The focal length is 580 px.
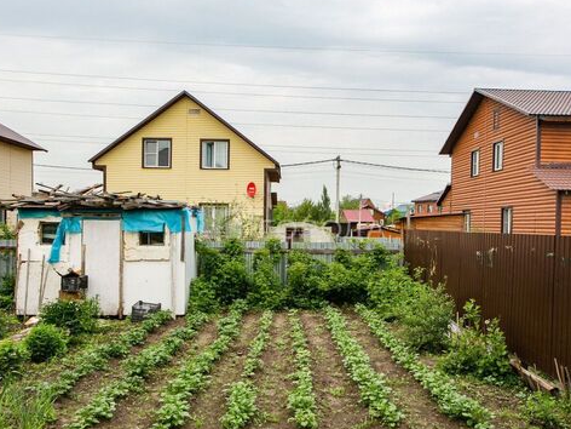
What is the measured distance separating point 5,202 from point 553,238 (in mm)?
11018

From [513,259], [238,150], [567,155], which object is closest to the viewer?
[513,259]

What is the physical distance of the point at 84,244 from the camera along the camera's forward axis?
1272cm

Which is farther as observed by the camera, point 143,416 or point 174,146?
point 174,146

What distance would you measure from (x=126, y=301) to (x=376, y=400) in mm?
7788

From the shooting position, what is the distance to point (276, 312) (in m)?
13.7

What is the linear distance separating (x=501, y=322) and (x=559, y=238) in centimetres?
224

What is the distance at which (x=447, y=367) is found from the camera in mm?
7868

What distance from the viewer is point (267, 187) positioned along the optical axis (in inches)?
1026

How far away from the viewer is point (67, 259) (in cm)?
1269

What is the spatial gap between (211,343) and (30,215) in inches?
221

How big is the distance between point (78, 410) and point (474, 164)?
22884 mm

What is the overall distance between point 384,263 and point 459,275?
4.24 meters

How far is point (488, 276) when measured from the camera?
30.7ft

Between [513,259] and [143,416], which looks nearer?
[143,416]

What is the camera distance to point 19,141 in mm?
26792

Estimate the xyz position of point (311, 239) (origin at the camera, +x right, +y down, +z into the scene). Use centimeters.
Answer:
(111, 105, 2453)

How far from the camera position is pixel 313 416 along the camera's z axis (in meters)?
5.83

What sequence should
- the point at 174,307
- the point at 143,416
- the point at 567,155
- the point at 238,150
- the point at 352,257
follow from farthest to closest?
the point at 238,150, the point at 567,155, the point at 352,257, the point at 174,307, the point at 143,416

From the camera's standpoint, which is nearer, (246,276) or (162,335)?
(162,335)

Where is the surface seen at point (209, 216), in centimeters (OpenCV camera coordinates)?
(-309, 7, 2370)

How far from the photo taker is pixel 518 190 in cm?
2071

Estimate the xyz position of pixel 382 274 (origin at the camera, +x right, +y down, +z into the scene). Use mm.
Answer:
(2451, 1506, 14520)
